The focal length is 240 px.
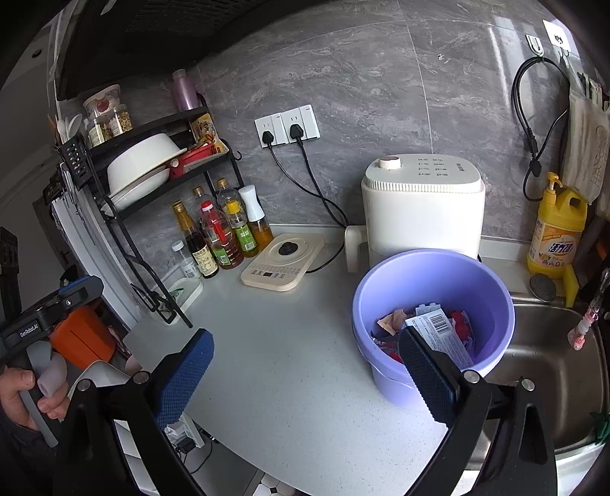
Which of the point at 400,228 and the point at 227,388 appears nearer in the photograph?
the point at 400,228

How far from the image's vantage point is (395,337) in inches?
11.67

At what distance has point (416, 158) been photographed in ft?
1.218

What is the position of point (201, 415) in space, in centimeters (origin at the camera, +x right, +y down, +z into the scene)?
(-18.8, 28.0, 33.0)

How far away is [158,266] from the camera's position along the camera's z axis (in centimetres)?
64.6

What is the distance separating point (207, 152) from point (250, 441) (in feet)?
2.232

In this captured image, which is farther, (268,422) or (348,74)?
(348,74)

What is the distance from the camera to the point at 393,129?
42.4 cm

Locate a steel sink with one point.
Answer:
(549, 366)

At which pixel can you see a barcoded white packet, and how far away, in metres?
(439, 332), 0.255 metres

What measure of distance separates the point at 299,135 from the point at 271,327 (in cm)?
45.0

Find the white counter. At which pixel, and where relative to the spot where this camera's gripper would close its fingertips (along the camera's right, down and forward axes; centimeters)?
[290,366], offset (-2.7, 15.1, 26.1)

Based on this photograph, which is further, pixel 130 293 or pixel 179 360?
pixel 130 293

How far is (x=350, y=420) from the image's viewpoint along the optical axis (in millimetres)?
285

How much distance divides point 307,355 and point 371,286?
197 mm

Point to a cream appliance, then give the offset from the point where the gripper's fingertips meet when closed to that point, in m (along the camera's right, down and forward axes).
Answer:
[423,208], offset (0.157, -0.107, 0.148)

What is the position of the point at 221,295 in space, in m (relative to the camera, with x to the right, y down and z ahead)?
(-0.227, 0.092, 0.611)

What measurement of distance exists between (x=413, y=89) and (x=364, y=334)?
470 mm

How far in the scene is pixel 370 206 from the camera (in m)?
0.334

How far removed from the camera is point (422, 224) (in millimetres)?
290

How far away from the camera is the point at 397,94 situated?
1.207 ft
